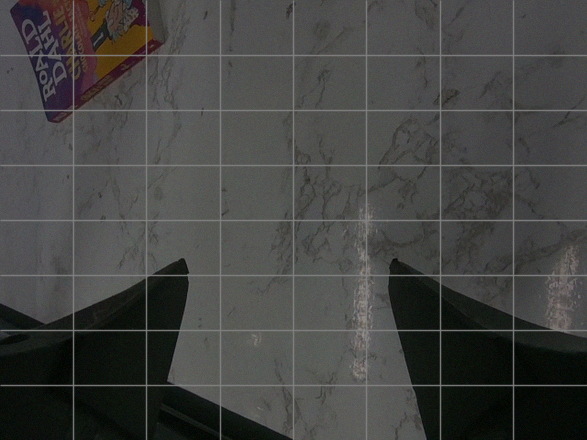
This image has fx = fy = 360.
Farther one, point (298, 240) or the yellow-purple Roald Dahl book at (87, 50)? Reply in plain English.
Depth comparison of point (298, 240) and the yellow-purple Roald Dahl book at (87, 50): the farther is the yellow-purple Roald Dahl book at (87, 50).
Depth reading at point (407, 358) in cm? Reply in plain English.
In camera coordinates, point (407, 358) has a depth of 12.6 cm.
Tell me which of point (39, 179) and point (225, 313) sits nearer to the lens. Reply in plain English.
Of point (225, 313) and point (39, 179), the one nearer the lens is point (225, 313).
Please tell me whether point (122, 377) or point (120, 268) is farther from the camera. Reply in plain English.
Between point (122, 377) and point (120, 268), the one lying at greater depth is point (120, 268).
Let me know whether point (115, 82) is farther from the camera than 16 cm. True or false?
True.
